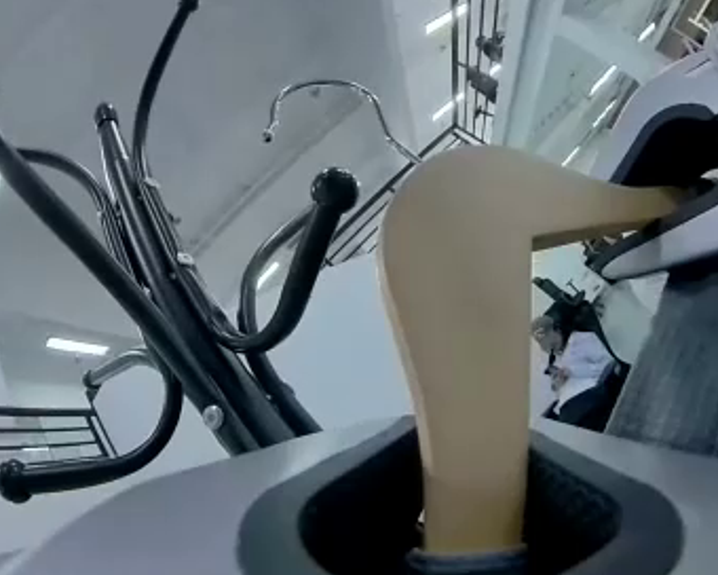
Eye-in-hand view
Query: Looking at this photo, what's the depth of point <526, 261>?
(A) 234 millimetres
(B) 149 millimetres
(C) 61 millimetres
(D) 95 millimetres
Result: D
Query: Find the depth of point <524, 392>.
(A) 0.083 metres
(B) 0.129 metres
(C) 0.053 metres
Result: A
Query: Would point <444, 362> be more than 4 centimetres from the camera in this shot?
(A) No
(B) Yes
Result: B
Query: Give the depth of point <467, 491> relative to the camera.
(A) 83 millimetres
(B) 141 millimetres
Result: A
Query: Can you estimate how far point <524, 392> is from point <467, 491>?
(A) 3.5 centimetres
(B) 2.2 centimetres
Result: A
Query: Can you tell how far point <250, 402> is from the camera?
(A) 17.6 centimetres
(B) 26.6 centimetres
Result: A
